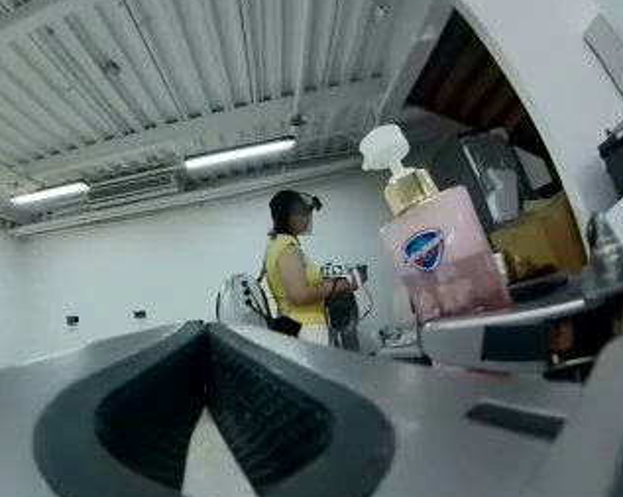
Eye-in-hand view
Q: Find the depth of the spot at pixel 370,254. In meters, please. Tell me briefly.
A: Around 4.40 meters.
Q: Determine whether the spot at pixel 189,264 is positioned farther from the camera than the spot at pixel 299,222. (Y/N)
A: Y
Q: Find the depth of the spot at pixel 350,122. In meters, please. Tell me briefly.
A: About 3.67 meters from the camera.
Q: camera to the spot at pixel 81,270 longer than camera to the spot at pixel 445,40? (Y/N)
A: Y
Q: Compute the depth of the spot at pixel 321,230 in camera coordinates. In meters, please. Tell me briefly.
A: Looks like 4.35 meters.
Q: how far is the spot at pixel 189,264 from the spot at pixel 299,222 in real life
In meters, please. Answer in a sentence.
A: The distance is about 2.87 meters.
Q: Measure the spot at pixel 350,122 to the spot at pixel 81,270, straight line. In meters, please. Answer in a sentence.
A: I get 4.53 meters.
